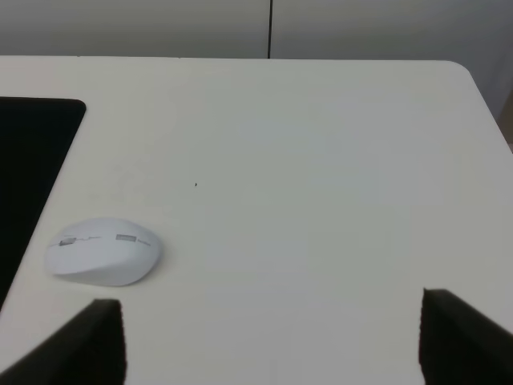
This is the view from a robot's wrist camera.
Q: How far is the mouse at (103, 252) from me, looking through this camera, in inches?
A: 15.1 inches
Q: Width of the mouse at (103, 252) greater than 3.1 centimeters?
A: yes
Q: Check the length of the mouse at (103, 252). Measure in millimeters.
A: 89 millimeters
